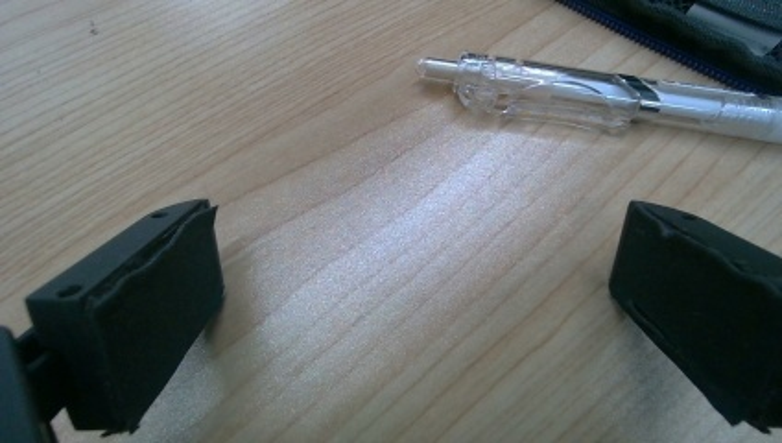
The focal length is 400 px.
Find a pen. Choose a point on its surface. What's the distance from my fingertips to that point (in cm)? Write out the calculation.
Where the fingertips would meet: pixel (426, 228), depth ~ 11.2 cm
Pen: pixel (506, 87), depth ~ 11.2 cm
Forward = object depth - fingertip depth = 11.2 - 11.2 = 0.0 cm
Right of the fingertips ~ 2.2 cm
Down from the fingertips ~ -4.0 cm
Distance = sqrt(forward**2 + right**2 + down**2) = sqrt(0.0**2 + 2.2**2 + (-4.0)**2) = 4.6 cm
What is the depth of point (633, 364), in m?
0.091
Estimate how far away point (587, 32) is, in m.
0.131
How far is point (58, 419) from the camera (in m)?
0.075
